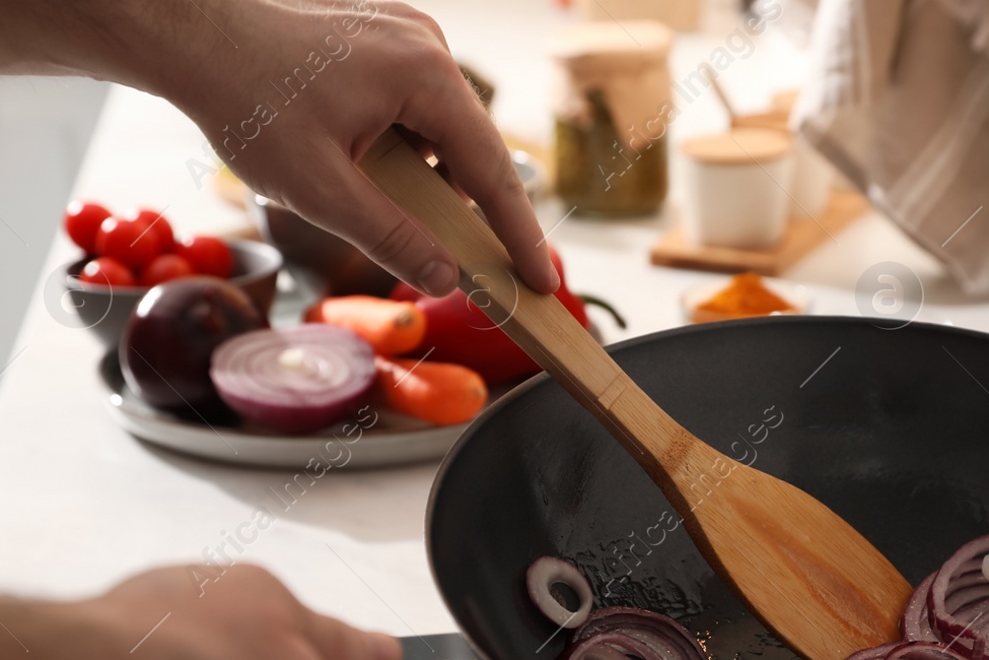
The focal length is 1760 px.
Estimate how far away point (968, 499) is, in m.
0.93
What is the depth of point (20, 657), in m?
0.59
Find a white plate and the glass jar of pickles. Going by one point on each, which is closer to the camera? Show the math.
White plate: at (269, 444), depth ≈ 103.1 cm
Glass jar of pickles: at (613, 117), depth ≈ 134.4 cm
Depths: 103.1 < 134.4
Closer: white plate
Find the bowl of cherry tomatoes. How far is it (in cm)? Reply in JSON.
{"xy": [151, 265], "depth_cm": 111.5}
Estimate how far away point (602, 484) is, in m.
0.90
